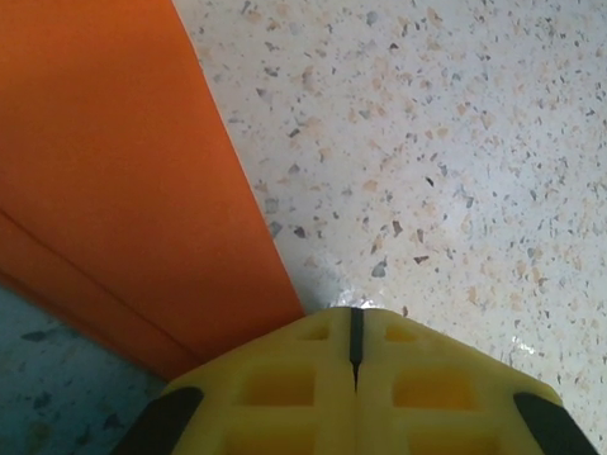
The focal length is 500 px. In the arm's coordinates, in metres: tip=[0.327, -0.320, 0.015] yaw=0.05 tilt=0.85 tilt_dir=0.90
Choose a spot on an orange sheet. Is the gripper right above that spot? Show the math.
Orange sheet: pixel (99, 194)
Spot straight below the gripper: (341, 331)
Gap right in the image: about -0.046 m
Gap up in the image: about 0.025 m
Image right, in the arm's axes = (cos(yaw), sin(yaw)) = (cos(0.05), sin(0.05)) = (0.999, 0.050)
Image up, in the arm's axes = (-sin(yaw), cos(yaw)) = (-0.050, 0.999)
Move = gap right * image right + gap up * image up = -0.046 * (0.999, 0.050) + 0.025 * (-0.050, 0.999) = (-0.047, 0.023) m
Goal = tip + move = (0.327, -0.320) + (-0.047, 0.023) = (0.280, -0.297) m
Length of the move = sqrt((-0.047)^2 + 0.023^2) = 0.052 m
Lined up (within 0.02 m)? 0.052 >= 0.02, so no
